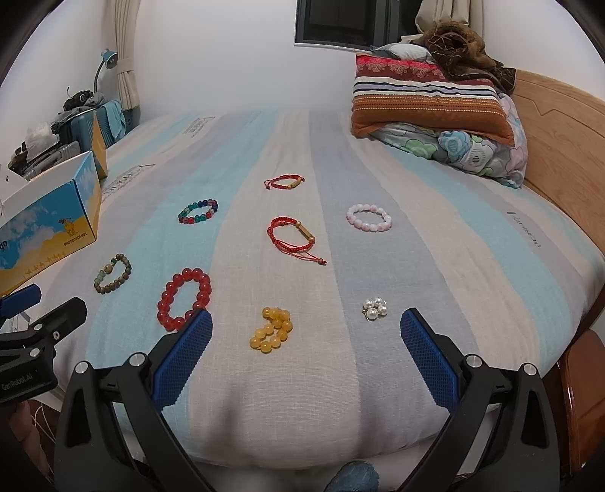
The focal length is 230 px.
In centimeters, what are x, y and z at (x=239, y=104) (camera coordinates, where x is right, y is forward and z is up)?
(-38.1, 106.4, 78.2)

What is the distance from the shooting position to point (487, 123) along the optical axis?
556 mm

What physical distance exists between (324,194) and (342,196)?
0.103ft

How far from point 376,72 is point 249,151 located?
663 mm

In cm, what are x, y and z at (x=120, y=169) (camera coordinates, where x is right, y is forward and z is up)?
(-61.7, 54.6, 25.4)

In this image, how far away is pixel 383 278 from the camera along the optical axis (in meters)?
0.27

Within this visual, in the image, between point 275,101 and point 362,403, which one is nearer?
point 362,403

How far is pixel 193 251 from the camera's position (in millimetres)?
276

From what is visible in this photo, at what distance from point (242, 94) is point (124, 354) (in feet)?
4.23

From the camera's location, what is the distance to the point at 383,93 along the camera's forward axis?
2.393 feet

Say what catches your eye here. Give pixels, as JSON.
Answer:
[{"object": "yellow bead bracelet", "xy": [272, 329]}, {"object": "red bead bracelet", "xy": [184, 299]}, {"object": "pink bracelet", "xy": [369, 218]}, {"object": "smaller red cord bracelet", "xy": [284, 182]}, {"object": "multicolour bracelet", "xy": [199, 212]}]

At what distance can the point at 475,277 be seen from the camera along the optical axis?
27.2cm

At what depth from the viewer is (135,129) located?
894 mm

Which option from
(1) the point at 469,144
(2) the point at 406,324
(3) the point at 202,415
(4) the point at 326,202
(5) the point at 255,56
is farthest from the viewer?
(5) the point at 255,56

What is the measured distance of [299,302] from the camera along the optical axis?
0.23 metres

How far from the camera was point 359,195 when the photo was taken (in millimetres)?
426

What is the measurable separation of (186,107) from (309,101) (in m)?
0.71

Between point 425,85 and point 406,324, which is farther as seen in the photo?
point 425,85
